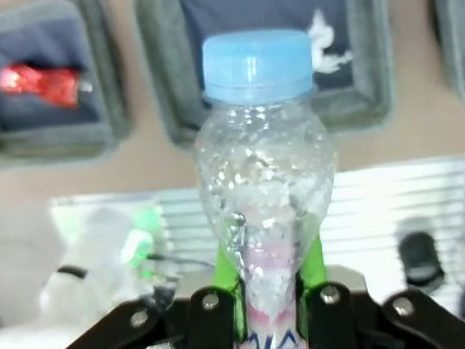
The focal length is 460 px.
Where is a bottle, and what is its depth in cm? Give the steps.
Location: (265, 158)
Endpoints: (212, 225), (326, 208)
Size in pixels = sqrt((326 - 212)**2 + (225 - 208)**2) = 115 px
Physical size ~ 3.0 cm
Depth = focal length * physical size / size in pixels = 460 * 3.0 / 115 = 12.0 cm
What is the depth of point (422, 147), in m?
0.625
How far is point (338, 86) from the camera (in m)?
0.599
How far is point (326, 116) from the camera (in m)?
0.603
